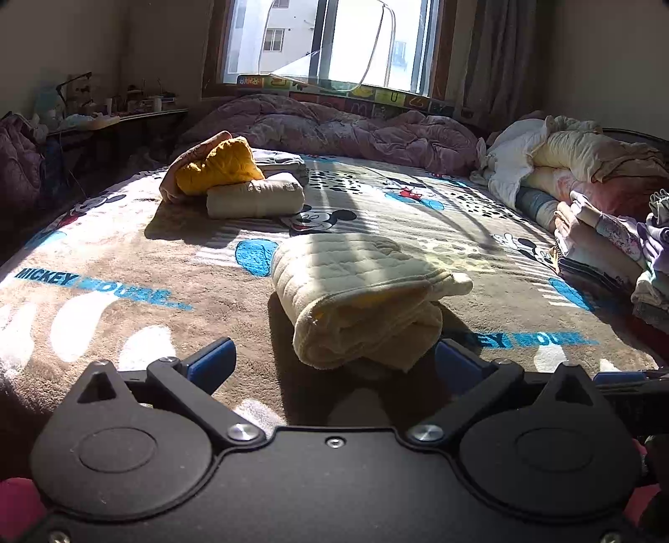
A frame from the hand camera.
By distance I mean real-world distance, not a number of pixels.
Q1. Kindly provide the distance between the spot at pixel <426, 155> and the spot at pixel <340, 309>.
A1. 146.2 cm

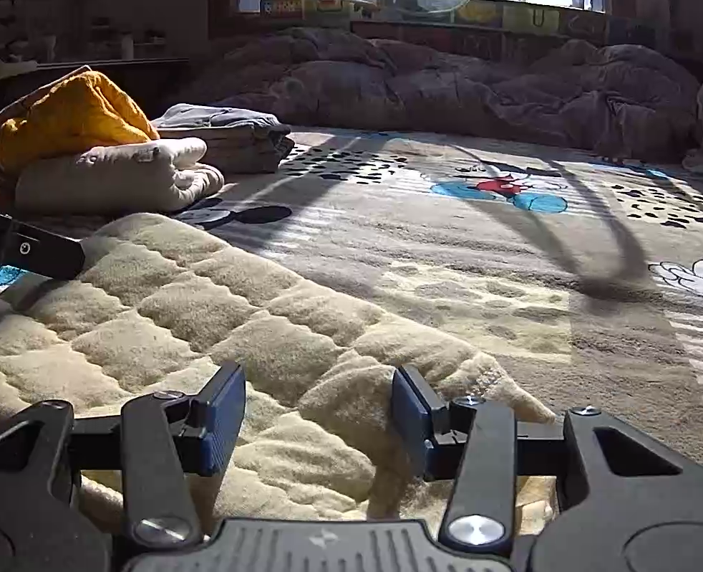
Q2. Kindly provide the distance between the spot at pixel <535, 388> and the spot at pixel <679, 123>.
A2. 120.2 cm

